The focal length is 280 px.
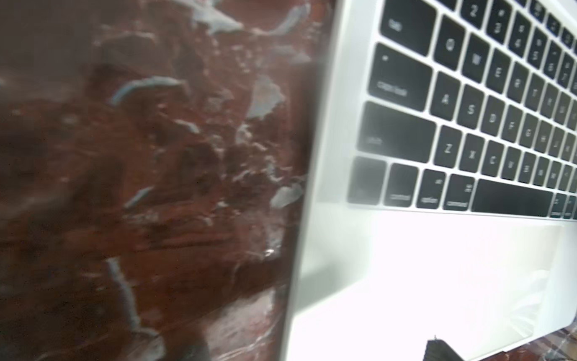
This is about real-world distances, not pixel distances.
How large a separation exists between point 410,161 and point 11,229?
124 mm

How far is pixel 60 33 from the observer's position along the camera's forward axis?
0.070 m

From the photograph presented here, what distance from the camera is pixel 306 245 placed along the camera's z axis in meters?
0.098

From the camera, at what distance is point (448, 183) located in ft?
0.411

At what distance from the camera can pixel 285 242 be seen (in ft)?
0.340

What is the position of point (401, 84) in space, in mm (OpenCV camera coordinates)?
(43, -33, 103)

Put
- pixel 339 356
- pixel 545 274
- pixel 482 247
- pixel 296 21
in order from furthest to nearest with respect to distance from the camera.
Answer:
pixel 545 274, pixel 482 247, pixel 339 356, pixel 296 21

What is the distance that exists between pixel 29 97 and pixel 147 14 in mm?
32

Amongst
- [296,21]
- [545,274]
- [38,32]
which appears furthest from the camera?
[545,274]

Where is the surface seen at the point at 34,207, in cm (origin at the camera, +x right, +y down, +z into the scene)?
(-6.0, 0.6, 7.3)

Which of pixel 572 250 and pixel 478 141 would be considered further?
pixel 572 250

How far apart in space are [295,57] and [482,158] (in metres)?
0.107

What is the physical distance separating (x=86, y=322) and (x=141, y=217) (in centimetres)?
3.1

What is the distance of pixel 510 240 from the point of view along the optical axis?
0.527ft

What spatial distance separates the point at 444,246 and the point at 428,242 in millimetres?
13

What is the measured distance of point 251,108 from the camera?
9.0 cm

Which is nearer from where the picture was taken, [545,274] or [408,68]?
[408,68]

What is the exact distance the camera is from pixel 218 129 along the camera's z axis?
0.286ft

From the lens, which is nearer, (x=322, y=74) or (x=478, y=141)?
(x=322, y=74)

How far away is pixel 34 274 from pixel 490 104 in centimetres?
17.7

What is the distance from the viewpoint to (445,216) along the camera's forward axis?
0.129 m

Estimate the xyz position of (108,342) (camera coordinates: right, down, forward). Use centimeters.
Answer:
(-5.1, 4.4, 8.5)

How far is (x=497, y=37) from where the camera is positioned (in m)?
0.121
